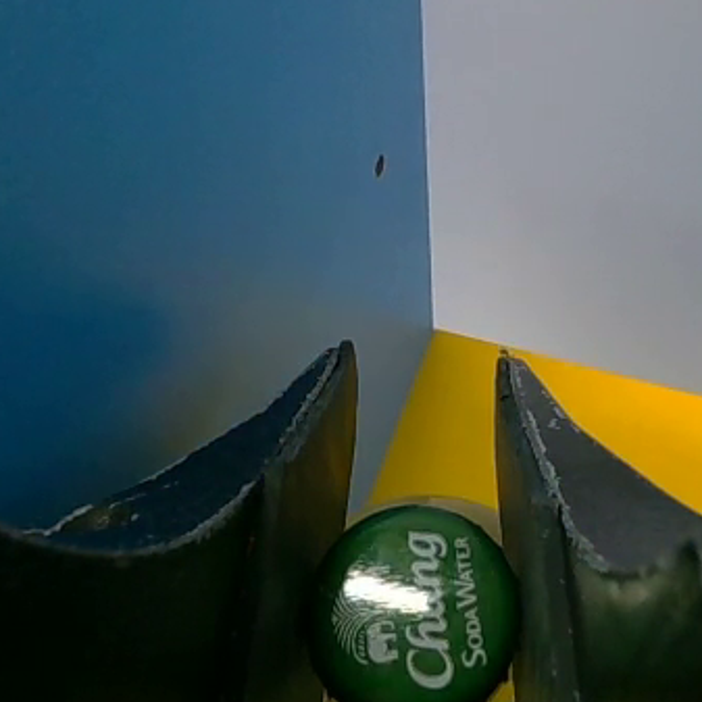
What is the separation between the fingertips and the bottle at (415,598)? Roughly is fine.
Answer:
0.06m away.
